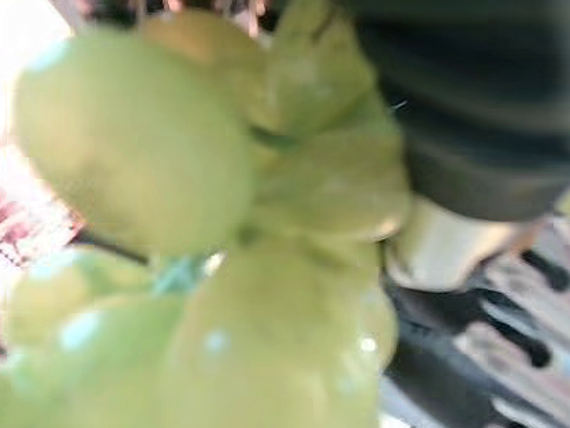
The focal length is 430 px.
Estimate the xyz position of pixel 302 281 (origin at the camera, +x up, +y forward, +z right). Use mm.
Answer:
(-11, 67, 3)

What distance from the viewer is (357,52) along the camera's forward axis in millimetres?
63

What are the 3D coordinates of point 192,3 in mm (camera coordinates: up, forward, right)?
(37, 74, -17)

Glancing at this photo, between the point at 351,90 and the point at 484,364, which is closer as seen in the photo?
the point at 351,90

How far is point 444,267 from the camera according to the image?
8.5cm

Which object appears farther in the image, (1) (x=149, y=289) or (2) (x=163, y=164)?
(1) (x=149, y=289)

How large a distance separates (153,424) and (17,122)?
52 mm

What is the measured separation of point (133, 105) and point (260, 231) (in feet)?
0.09

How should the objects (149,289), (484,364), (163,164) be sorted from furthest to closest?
(484,364)
(149,289)
(163,164)

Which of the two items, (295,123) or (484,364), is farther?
(484,364)

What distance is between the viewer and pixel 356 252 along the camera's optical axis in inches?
3.08

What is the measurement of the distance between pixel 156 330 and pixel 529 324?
0.322 feet

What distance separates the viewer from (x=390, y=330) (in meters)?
0.08

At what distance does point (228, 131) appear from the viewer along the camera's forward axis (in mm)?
65

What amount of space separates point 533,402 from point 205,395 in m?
0.09

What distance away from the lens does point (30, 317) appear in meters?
0.08

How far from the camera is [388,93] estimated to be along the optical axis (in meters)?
0.06

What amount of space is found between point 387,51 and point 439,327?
0.08 metres

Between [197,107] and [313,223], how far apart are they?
2.7cm

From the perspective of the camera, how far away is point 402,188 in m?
0.07

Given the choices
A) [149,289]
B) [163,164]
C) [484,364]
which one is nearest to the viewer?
[163,164]

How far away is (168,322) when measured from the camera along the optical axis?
7.2 cm

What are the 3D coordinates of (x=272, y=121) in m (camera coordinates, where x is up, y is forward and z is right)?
(0.016, 0.072, -0.002)
